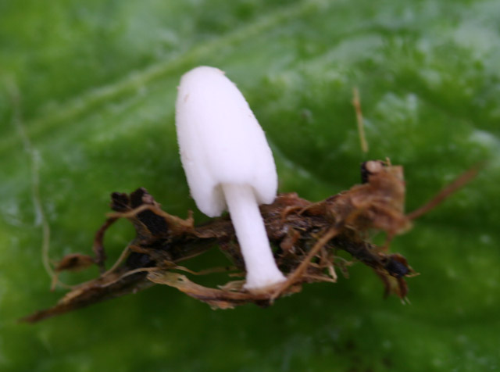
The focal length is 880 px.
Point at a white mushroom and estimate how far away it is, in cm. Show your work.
Location: (227, 165)
Opposite edges: (196, 68), (268, 287)
Span in pixels = √((268 − 196)² + (287 − 68)²) = 231 px
True span ≈ 1.5 cm
Distance from the camera = focal length × true span ÷ span in pixels = 880 × 1.5 ÷ 231 = 5.7 cm
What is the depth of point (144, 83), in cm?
6.7
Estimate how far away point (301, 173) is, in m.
0.066
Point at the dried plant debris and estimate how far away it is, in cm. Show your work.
Location: (285, 230)
Opposite edges: (26, 317), (473, 177)
Span in pixels = √((473 − 26)² + (317 − 177)²) = 468 px
True span ≈ 3.2 cm
Distance from the camera = focal length × true span ÷ span in pixels = 880 × 3.2 ÷ 468 = 6.0 cm
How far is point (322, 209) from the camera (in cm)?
5.9
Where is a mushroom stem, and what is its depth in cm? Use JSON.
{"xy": [251, 237], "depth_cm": 5.7}
